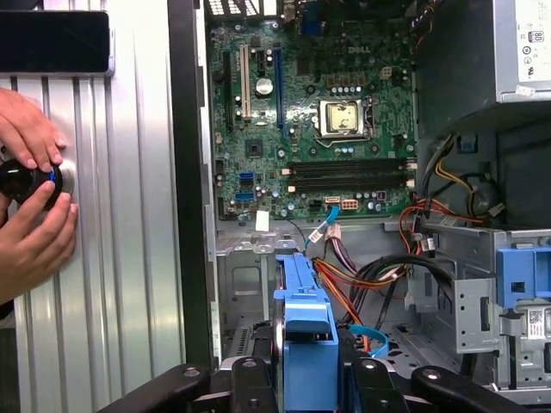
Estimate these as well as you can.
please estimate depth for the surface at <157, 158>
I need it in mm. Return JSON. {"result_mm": 436}
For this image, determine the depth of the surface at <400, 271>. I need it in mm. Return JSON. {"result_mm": 385}
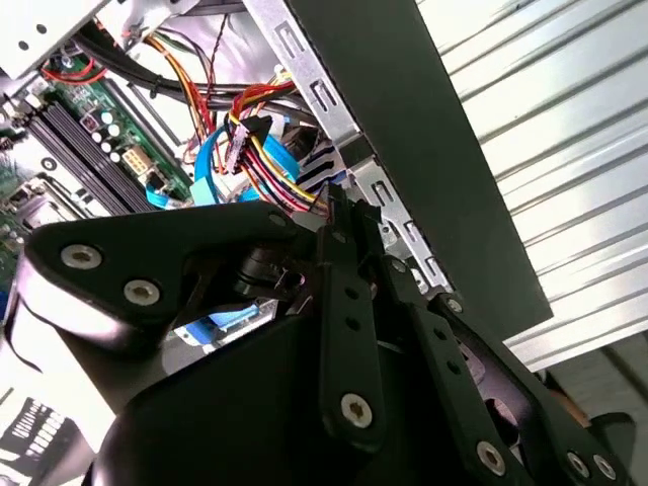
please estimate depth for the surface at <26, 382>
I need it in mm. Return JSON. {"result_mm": 76}
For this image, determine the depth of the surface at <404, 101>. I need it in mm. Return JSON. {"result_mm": 152}
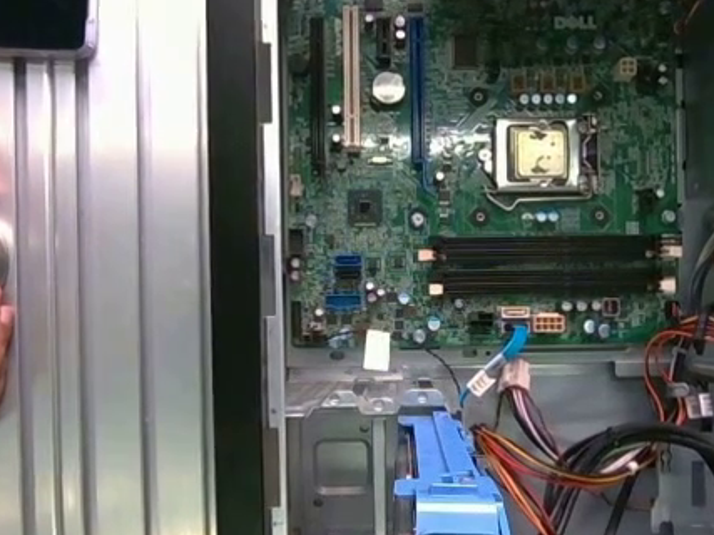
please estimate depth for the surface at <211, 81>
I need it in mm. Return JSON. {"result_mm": 268}
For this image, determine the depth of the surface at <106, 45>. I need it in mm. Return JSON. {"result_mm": 457}
